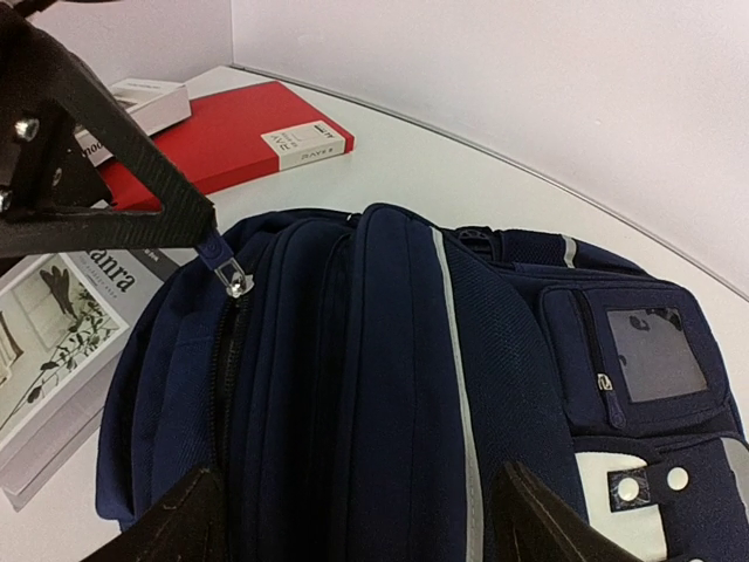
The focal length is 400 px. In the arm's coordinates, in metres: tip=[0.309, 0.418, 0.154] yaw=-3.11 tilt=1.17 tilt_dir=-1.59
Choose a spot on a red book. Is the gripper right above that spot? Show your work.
Red book: at (235, 141)
Spot straight below the gripper: (349, 525)
Error right in the picture ≈ -0.135 m
Error up in the picture ≈ 0.377 m
Picture right, in the arm's axes = (cos(yaw), sin(yaw)) = (cos(-3.11), sin(-3.11)) = (-1.000, -0.032)
Picture up, in the arm's axes = (-sin(yaw), cos(yaw)) = (0.032, -1.000)
Move = error right × picture right + error up × picture up = -0.135 × (-1.000, -0.032) + 0.377 × (0.032, -1.000) = (0.147, -0.373) m
Target = tip + move = (0.309, 0.418) + (0.147, -0.373) = (0.456, 0.045) m
Distance to move = √(0.147² + (-0.373)²) = 0.401 m
Lined up (within 0.02 m)? 0.401 ≥ 0.02, so no
